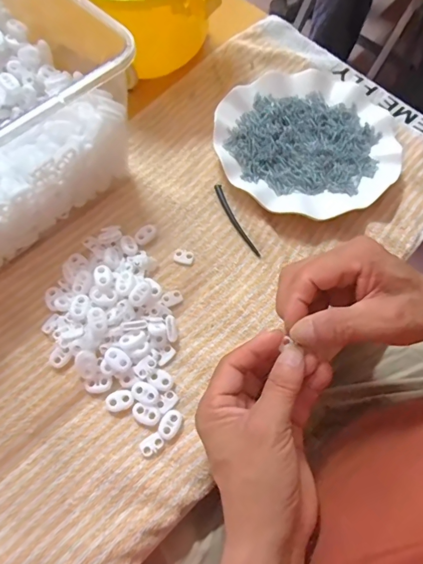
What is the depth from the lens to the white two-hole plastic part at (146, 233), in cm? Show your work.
Edges: (136, 242), (155, 226)
Actual span across the view ≈ 2.4 cm
Span in pixels = √((155 − 136)² + (242 − 226)²) = 25 px
Focal length ≈ 400 px
Distance = focal length × actual span / span in pixels = 400 × 2.4 / 25 = 38.4 cm
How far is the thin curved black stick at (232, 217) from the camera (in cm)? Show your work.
Edges: (215, 184), (257, 257)
Actual span across the view ≈ 8.1 cm
Span in pixels = √((257 − 215)² + (257 − 184)²) = 84 px
Distance = focal length × actual span / span in pixels = 400 × 8.1 / 84 = 38.6 cm
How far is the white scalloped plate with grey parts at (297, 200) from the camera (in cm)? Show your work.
Edges: (213, 146), (402, 148)
Actual span across the view ≈ 19.4 cm
Span in pixels = √((402 − 213)² + (148 − 146)²) = 189 px
Distance = focal length × actual span / span in pixels = 400 × 19.4 / 189 = 41.1 cm
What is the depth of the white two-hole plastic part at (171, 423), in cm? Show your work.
Edges: (179, 412), (161, 438)
Actual span across the view ≈ 2.5 cm
Span in pixels = √((179 − 161)² + (438 − 412)²) = 32 px
Distance = focal length × actual span / span in pixels = 400 × 2.5 / 32 = 31.2 cm
